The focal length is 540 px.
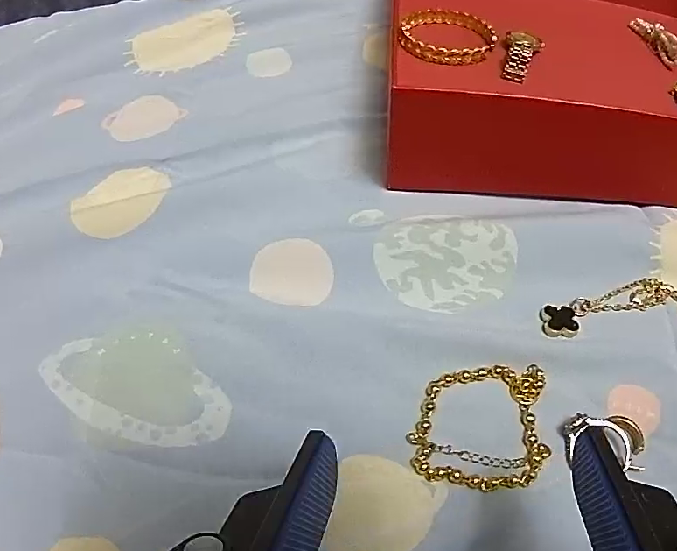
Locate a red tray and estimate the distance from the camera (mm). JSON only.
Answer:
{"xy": [611, 175], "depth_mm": 198}

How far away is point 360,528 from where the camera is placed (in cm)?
13.8

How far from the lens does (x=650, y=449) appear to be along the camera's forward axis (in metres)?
0.15

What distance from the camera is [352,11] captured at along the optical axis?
0.32m

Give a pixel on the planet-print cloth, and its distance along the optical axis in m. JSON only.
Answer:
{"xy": [104, 263], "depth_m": 0.196}

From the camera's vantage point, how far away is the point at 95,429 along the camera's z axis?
0.16 meters

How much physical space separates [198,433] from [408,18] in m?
0.26

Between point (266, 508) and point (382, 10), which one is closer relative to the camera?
point (266, 508)

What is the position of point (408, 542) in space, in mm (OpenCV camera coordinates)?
(17, 73, 135)

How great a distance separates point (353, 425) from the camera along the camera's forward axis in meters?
0.16

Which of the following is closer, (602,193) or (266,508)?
(266,508)

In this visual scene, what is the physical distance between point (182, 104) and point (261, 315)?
0.445 feet

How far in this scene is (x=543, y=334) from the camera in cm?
17.5

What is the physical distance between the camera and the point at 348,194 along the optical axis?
0.708ft

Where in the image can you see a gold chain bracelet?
(485, 429)

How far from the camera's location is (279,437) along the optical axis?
156 millimetres

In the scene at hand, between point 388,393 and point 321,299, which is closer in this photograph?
point 388,393

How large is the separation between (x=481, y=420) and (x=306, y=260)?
83 mm

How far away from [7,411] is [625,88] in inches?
13.33

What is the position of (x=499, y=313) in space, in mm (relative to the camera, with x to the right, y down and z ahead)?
(55, 13, 180)
